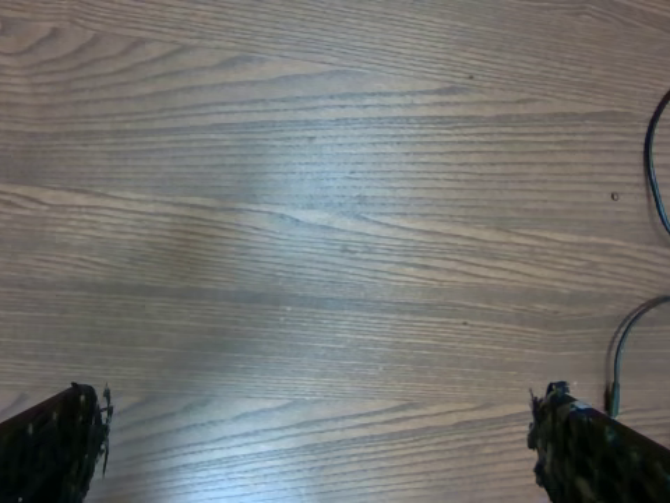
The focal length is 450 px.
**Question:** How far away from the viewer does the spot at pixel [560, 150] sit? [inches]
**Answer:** 16.5

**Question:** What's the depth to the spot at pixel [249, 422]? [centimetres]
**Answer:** 38.3

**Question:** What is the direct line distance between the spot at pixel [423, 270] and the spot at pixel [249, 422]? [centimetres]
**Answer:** 19.9

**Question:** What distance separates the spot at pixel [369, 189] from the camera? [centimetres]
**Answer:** 39.0

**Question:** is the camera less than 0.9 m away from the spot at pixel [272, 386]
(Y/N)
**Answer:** Y

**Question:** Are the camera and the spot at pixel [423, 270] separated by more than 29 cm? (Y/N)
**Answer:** Y

